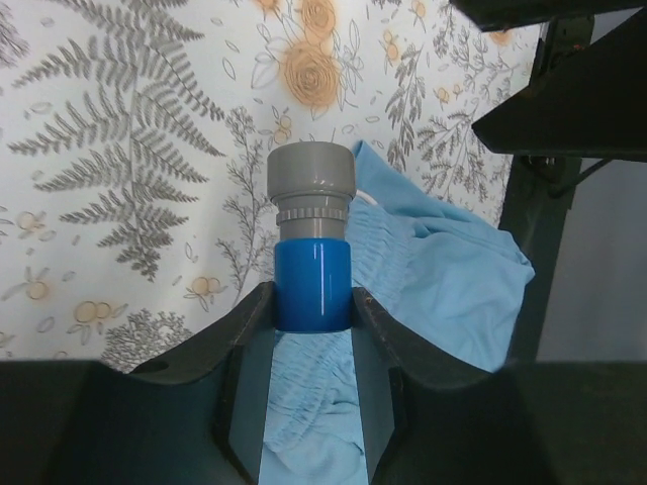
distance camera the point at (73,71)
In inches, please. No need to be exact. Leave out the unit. 8
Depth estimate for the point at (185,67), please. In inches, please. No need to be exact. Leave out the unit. 9
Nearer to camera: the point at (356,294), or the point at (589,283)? point at (356,294)
